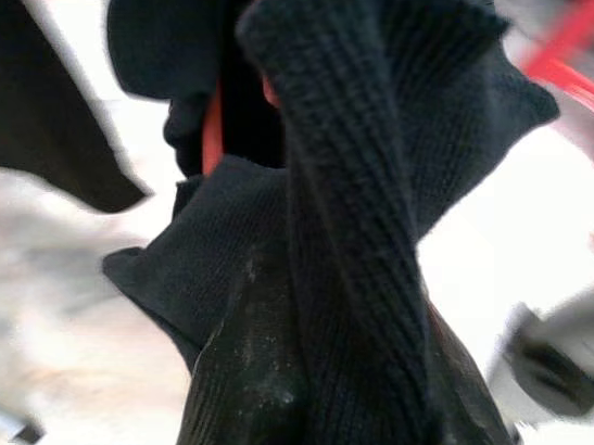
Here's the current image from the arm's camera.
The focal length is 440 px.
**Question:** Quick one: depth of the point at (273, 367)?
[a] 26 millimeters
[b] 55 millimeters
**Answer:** b

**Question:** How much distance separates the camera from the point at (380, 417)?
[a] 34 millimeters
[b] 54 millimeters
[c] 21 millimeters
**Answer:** b

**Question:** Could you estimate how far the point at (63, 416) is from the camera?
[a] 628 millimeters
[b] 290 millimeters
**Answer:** a

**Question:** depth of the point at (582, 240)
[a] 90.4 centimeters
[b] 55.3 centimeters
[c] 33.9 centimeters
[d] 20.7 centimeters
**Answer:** a

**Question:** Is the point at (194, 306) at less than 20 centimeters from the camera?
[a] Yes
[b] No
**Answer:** a

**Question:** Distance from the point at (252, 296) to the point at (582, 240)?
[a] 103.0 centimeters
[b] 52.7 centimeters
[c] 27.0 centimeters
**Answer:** a

